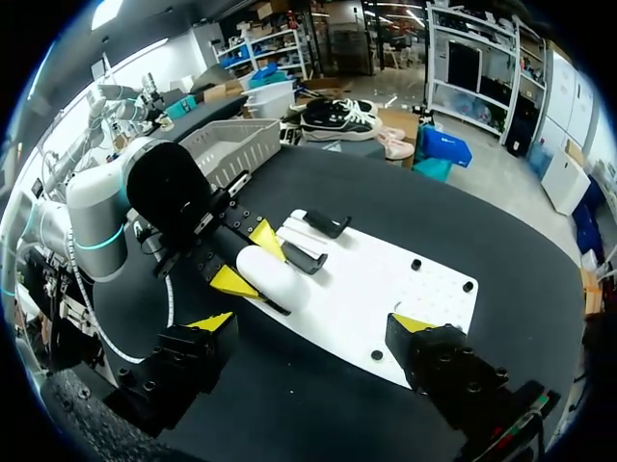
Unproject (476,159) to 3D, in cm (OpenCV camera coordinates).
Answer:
(168.0, -84.7, 145.2)

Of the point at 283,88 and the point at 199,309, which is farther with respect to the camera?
the point at 283,88

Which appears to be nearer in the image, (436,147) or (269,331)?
(269,331)

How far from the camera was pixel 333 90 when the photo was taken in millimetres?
2099

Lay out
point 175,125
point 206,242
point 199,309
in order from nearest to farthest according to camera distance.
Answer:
point 206,242 < point 199,309 < point 175,125

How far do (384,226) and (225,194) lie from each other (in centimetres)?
22.2

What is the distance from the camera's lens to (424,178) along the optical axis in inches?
13.20

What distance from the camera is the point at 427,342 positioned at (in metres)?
0.064

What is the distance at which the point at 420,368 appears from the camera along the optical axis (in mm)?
61

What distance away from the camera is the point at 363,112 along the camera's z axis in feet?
2.043

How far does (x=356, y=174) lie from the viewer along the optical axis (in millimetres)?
365

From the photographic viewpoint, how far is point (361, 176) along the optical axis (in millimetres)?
360

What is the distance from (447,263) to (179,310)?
16.10 inches

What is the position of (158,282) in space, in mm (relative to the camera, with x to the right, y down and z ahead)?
(-294, 78, 302)

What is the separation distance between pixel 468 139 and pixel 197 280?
9.178ft

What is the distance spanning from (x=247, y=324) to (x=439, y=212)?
0.335m

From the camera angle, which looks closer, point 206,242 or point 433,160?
point 206,242

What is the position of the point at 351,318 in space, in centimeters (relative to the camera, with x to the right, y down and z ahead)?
(4.4, 8.7, 21.8)

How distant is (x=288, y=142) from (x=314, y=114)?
0.640 feet

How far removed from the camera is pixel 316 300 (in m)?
0.237

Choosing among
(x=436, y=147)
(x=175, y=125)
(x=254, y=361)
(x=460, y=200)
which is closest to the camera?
(x=254, y=361)

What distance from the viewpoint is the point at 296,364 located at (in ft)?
0.665

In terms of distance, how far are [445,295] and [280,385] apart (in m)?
0.227
